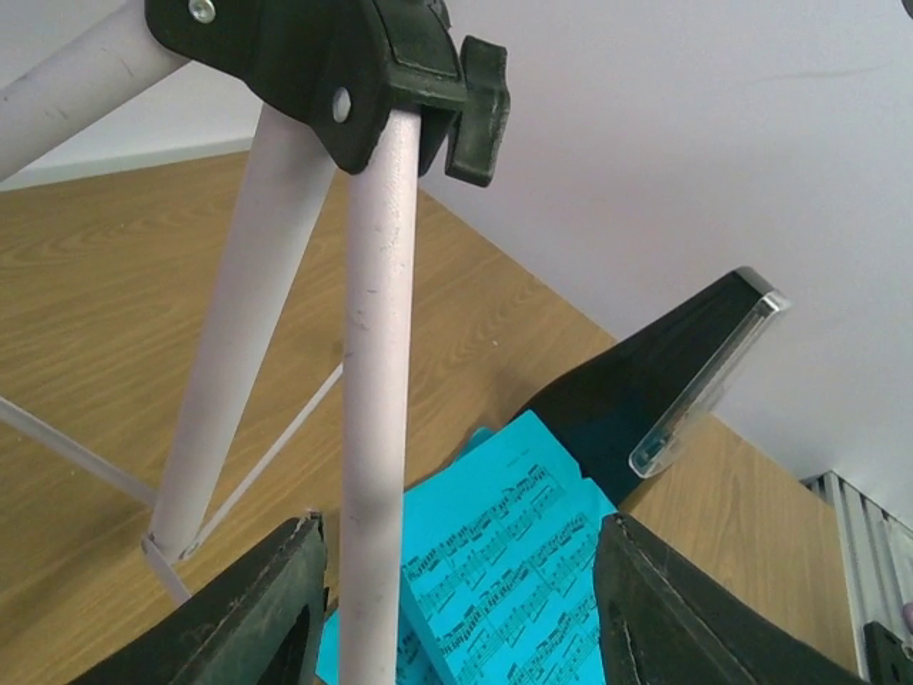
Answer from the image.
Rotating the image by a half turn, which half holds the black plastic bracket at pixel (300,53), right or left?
right

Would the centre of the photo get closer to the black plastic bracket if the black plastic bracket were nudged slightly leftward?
no

